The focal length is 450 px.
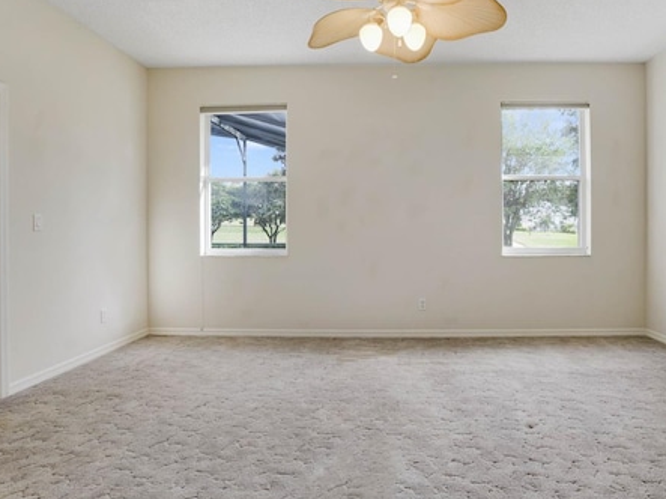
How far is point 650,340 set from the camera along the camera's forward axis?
406 cm

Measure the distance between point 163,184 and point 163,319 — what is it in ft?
4.62

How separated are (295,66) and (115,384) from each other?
326cm

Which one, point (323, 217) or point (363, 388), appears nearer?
point (363, 388)

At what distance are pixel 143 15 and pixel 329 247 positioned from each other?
2516 mm

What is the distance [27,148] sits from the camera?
334 cm

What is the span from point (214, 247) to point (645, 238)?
4448 millimetres

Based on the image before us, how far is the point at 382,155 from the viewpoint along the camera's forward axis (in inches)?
176

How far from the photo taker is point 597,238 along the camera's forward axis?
14.0ft

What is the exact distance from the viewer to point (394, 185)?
4469mm

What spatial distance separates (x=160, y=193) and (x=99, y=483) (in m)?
3.27

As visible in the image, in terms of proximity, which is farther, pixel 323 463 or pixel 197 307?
pixel 197 307

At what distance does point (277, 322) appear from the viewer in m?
4.70

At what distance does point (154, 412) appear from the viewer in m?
2.86

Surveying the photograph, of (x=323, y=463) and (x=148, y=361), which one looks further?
(x=148, y=361)

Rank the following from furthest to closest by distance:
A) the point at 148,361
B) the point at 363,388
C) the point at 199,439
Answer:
the point at 148,361
the point at 363,388
the point at 199,439

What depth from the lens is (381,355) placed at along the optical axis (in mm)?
3920

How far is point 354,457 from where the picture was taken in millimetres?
2194

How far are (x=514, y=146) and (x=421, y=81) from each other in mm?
1166

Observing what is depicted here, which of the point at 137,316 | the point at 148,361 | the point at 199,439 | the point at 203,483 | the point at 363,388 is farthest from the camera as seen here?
the point at 137,316

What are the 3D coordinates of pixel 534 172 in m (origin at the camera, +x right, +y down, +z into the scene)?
(2.10, -0.81, 4.42)

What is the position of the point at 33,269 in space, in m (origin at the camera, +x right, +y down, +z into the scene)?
(-2.11, 0.13, 3.42)

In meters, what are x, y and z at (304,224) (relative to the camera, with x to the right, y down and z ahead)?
(-0.27, -0.26, 4.61)
